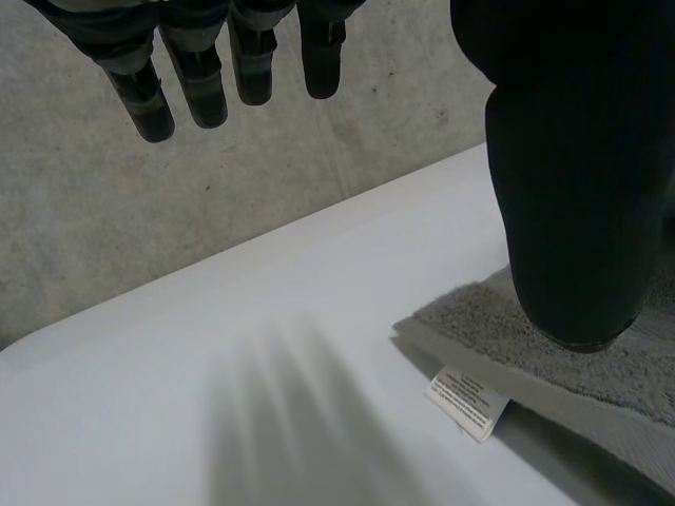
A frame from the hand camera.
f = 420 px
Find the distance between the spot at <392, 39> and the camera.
66.6 cm

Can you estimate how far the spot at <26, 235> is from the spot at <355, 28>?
56.6 cm

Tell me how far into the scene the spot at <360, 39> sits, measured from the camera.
64.9 cm

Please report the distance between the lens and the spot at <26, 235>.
56.2 cm

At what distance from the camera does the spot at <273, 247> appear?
59.2 cm

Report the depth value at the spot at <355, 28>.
64.3 cm

